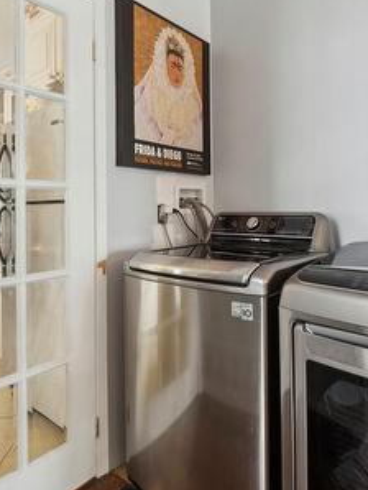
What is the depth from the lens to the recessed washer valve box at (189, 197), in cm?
198.3
